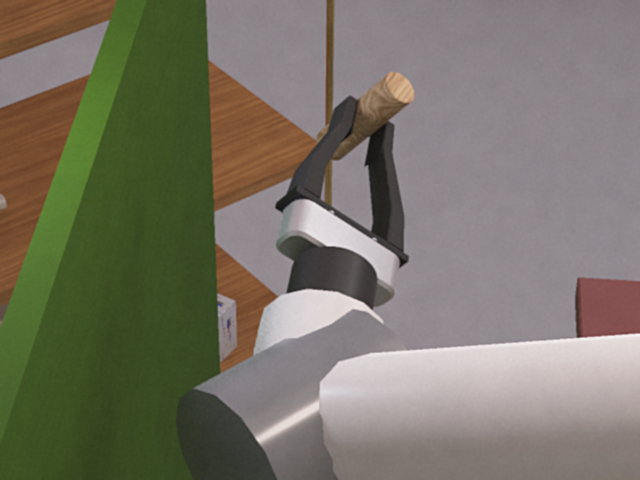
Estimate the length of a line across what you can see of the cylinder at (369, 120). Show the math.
Real size ≈ 2.1 cm
Edge pixels: (358, 105), (377, 129)
Size in pixels = √((377 - 358)² + (129 - 105)²) = 31 px
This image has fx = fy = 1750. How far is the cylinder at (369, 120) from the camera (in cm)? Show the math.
Depth = focal length × real size / size in pixels = 1750 × 2.1 / 31 = 118.5 cm
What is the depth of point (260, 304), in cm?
222.6
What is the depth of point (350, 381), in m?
0.943
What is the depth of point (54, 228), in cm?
98.1
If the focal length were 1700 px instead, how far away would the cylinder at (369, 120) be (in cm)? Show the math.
Depth = focal length × real size / size in pixels = 1700 × 2.1 / 31 = 115.2 cm
